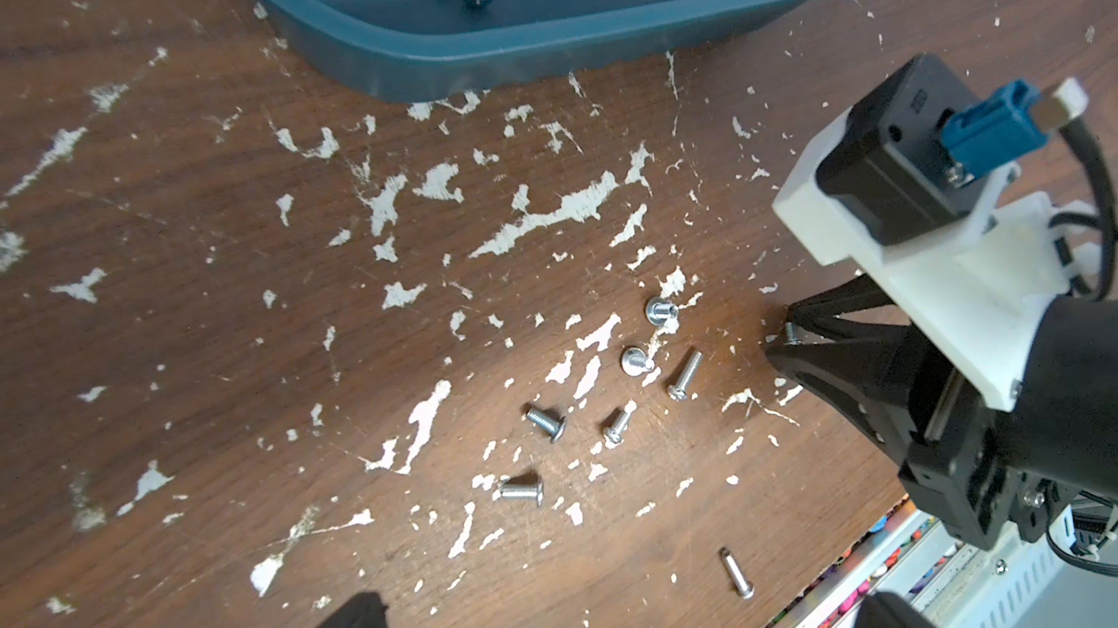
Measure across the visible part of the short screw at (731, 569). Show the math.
Actual size ≈ 2.9 cm
Endpoints: (719, 550), (750, 597)
Size in the image = √((750 - 719)² + (597 - 550)²) = 56 px
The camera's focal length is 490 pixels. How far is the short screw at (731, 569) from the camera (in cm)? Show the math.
Depth = focal length · actual size / size in the image = 490 · 2.9 / 56 = 25.4 cm
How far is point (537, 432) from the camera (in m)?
0.200
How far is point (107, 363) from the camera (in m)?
0.145
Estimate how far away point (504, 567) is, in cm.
19.7
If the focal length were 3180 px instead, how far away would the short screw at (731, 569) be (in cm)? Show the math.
Depth = focal length · actual size / size in the image = 3180 · 2.9 / 56 = 164.7 cm
